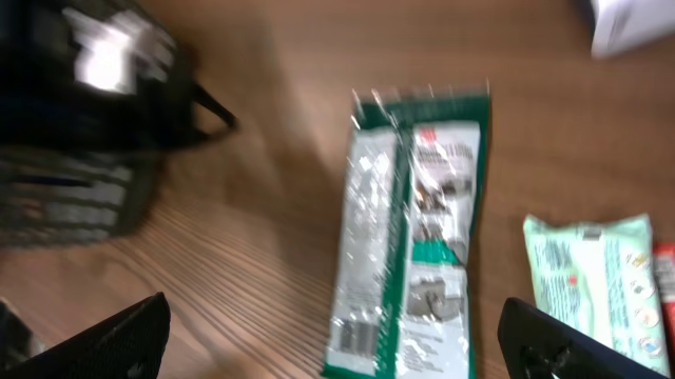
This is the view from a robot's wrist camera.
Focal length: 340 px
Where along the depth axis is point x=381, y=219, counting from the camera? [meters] 0.345
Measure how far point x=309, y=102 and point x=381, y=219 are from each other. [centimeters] 18.1
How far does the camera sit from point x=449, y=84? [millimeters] 356
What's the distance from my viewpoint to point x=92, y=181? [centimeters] 44.7
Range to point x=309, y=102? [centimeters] 43.0
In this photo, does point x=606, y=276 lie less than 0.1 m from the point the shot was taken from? No
